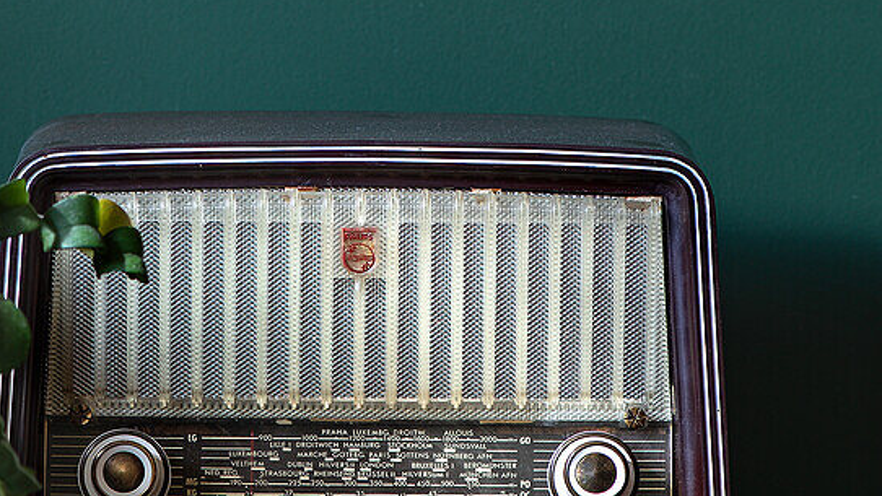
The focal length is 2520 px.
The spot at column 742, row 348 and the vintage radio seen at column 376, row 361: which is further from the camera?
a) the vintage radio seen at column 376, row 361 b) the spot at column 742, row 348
b
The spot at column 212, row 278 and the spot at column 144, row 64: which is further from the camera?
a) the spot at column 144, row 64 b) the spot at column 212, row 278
a
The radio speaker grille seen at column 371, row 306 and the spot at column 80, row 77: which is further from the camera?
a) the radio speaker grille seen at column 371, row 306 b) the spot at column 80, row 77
b
